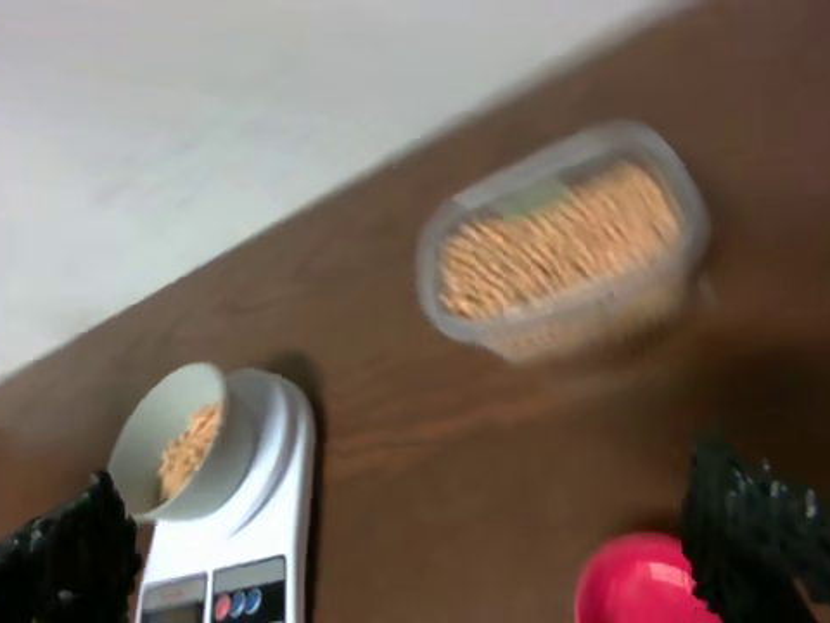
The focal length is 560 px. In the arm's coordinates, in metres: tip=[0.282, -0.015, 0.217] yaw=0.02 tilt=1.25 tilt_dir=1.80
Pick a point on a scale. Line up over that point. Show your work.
Scale: pixel (225, 559)
Spot straight below the gripper: below the picture
Gap right in the picture ≈ -0.257 m
Gap up in the picture ≈ 0.102 m
Picture right, in the arm's axes = (cos(yaw), sin(yaw)) = (cos(0.02), sin(0.02)) = (1.000, 0.020)
Picture up, in the arm's axes = (-sin(yaw), cos(yaw)) = (-0.020, 1.000)
Move = gap right · picture right + gap up · picture up = -0.257 · (1.000, 0.020) + 0.102 · (-0.020, 1.000) = (-0.259, 0.097) m
New position = tip + move = (0.282, -0.015) + (-0.259, 0.097) = (0.023, 0.082) m
Distance to move = √((-0.259)² + 0.097²) = 0.277 m
Already lined up (within 0.02 m)? 0.277 ≥ 0.02, so no
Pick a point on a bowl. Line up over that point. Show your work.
Bowl: pixel (191, 390)
Spot straight below the gripper: below the picture
Gap right in the picture ≈ -0.280 m
Gap up in the picture ≈ 0.223 m
Picture right, in the arm's axes = (cos(yaw), sin(yaw)) = (cos(0.02), sin(0.02)) = (1.000, 0.020)
Picture up, in the arm's axes = (-sin(yaw), cos(yaw)) = (-0.020, 1.000)
Move = gap right · picture right + gap up · picture up = -0.280 · (1.000, 0.020) + 0.223 · (-0.020, 1.000) = (-0.284, 0.217) m
New position = tip + move = (0.282, -0.015) + (-0.284, 0.217) = (-0.002, 0.202) m
Distance to move = √((-0.284)² + 0.217²) = 0.357 m
Already lined up (within 0.02 m)? 0.357 ≥ 0.02, so no
